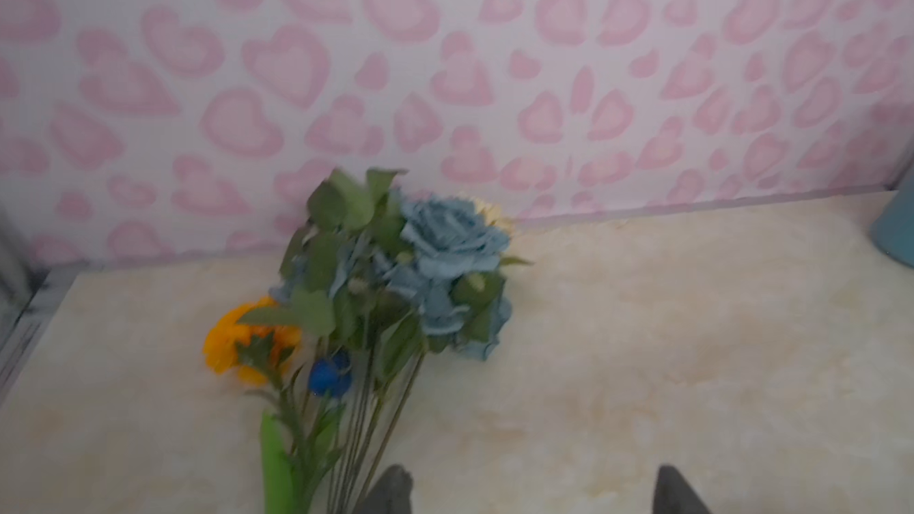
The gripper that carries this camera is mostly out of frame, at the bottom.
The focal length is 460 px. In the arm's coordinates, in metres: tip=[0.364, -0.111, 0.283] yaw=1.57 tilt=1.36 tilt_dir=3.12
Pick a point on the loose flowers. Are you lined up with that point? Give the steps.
Loose flowers: pixel (449, 246)
Going straight down, the gripper lands: below the image
Gap right in the image ≈ -0.044 m
Gap up in the image ≈ 0.251 m
Image right, in the arm's axes = (cos(yaw), sin(yaw)) = (cos(1.57), sin(1.57)) = (0.001, 1.000)
Image up, in the arm's axes = (-sin(yaw), cos(yaw)) = (-1.000, 0.001)
Move = gap right × image right + gap up × image up = -0.044 × (0.001, 1.000) + 0.251 × (-1.000, 0.001) = (-0.251, -0.044) m
New position = tip + move = (0.364, -0.111) + (-0.251, -0.044) = (0.113, -0.155) m
Distance to move = √((-0.251)² + (-0.044)²) = 0.255 m
Lined up (within 0.02 m)? 0.255 ≥ 0.02, so no
